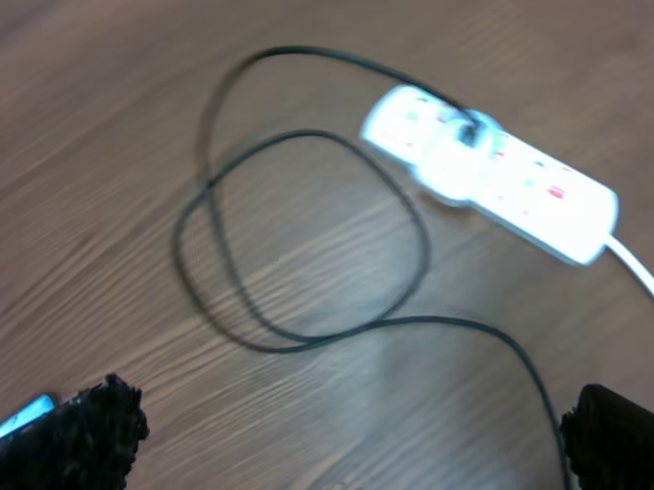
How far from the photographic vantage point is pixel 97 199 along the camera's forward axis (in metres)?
0.440

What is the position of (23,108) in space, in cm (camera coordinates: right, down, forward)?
(-31.0, -14.1, 47.6)

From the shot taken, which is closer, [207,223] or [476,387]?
[476,387]

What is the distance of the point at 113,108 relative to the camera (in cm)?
45.5

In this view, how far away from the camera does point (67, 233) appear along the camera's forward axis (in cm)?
44.1

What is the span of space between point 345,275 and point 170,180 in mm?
190

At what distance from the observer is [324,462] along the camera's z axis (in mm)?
358

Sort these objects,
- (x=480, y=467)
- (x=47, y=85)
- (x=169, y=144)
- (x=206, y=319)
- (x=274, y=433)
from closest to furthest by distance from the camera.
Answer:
1. (x=480, y=467)
2. (x=274, y=433)
3. (x=206, y=319)
4. (x=169, y=144)
5. (x=47, y=85)

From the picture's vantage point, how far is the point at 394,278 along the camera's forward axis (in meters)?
0.370

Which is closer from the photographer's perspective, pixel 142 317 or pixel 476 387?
pixel 476 387

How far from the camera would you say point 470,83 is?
0.384m

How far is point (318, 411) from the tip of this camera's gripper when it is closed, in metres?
0.290

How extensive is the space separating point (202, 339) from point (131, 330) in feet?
0.225

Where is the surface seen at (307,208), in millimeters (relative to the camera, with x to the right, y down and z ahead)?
(-16, -32, 396)

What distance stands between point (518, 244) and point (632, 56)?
7.67 inches

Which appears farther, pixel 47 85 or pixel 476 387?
pixel 47 85

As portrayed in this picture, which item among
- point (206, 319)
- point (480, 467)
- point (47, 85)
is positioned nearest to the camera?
point (480, 467)

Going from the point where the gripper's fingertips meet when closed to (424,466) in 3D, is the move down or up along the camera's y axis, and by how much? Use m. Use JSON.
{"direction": "down", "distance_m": 0.140}

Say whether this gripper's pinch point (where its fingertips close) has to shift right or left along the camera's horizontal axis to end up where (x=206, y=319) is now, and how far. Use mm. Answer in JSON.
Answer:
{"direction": "left", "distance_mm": 112}

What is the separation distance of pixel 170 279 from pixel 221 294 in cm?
5.1

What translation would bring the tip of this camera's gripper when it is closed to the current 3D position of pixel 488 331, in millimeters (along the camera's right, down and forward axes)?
(123, 35, 253)

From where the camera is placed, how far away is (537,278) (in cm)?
34.6

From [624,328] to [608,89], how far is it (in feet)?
0.666

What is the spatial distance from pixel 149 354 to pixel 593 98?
17.61 inches

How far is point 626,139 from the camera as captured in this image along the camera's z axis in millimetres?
349

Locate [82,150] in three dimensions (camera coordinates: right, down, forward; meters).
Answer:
(-0.240, -0.093, 0.454)

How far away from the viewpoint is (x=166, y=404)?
1.288 feet
